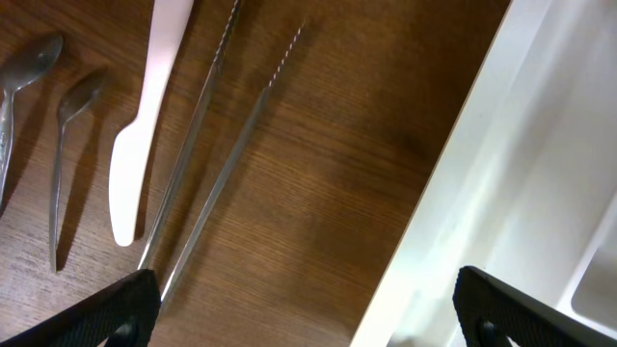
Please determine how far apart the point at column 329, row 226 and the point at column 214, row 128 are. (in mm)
96 millimetres
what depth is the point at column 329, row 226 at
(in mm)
204 millimetres
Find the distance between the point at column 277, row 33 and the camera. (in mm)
194 millimetres
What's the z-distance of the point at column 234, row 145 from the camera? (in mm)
199 millimetres
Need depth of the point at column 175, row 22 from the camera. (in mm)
190 millimetres
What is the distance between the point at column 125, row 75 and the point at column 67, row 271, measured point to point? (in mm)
133 millimetres
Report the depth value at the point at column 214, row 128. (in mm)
198 millimetres
